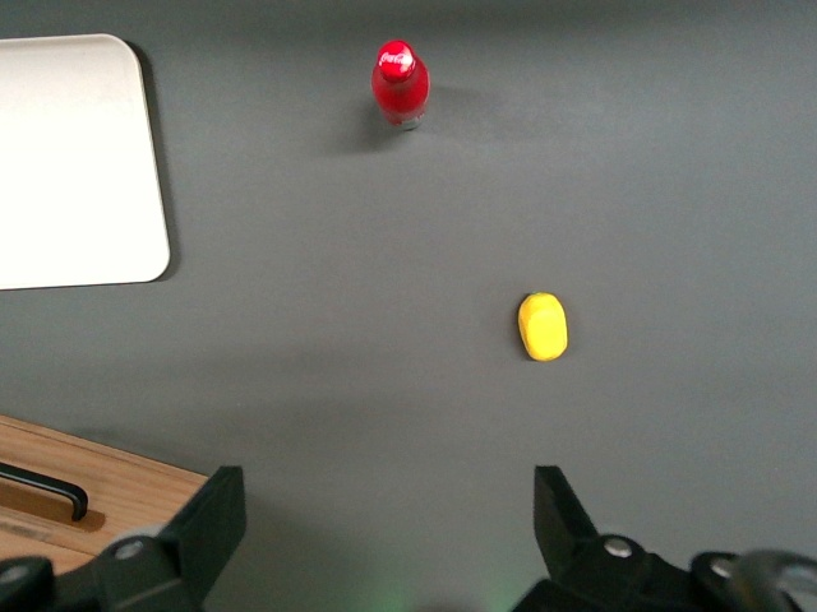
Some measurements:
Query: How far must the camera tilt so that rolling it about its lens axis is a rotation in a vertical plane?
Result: approx. 77°
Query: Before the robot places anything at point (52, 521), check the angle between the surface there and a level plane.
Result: approx. 87°
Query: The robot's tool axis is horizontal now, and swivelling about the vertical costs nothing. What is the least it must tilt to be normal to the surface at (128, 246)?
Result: approx. 90°
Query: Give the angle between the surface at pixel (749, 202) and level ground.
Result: approx. 0°
